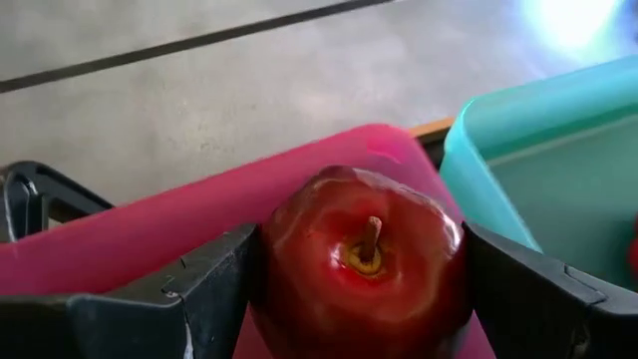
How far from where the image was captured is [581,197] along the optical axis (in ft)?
0.643

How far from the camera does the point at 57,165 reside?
1.132m

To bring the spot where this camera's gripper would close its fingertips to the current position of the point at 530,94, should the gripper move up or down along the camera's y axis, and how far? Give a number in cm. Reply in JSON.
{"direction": "up", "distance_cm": 6.4}

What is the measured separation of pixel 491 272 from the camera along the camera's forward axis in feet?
0.267

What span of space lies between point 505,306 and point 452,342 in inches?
0.77

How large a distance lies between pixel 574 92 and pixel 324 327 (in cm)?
19.2

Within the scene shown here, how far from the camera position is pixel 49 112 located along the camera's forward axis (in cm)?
124.9

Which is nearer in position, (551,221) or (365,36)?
(551,221)

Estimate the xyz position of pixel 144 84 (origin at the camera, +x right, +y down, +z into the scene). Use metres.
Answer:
(-0.726, -0.401, 1.306)

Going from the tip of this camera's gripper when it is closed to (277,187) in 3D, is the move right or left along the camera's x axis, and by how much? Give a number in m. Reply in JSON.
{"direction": "left", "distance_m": 0.029}

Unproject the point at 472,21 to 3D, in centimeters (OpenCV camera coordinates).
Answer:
(68.9, -74.1, 147.1)

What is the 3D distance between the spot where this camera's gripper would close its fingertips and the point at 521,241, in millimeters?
73

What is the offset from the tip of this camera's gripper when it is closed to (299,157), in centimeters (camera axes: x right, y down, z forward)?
(-2.0, -3.0, 2.7)

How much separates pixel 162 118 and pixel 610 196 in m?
1.317

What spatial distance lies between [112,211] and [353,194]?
9.8 centimetres

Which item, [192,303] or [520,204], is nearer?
[192,303]

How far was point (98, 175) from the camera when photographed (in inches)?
43.56

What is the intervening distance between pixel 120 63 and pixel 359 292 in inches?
64.72

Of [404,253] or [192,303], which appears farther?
[404,253]

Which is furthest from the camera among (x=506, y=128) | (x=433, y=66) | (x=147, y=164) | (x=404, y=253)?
(x=433, y=66)

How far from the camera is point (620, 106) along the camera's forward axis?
0.683 ft

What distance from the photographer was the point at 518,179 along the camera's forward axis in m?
0.201

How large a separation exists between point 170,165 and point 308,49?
2.443 ft

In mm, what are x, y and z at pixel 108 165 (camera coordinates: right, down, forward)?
(-752, -62, 1126)

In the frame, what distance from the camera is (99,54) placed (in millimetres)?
1400

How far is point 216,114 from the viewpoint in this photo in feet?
4.030

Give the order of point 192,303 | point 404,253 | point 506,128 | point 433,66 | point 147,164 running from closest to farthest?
point 192,303 < point 404,253 < point 506,128 < point 147,164 < point 433,66
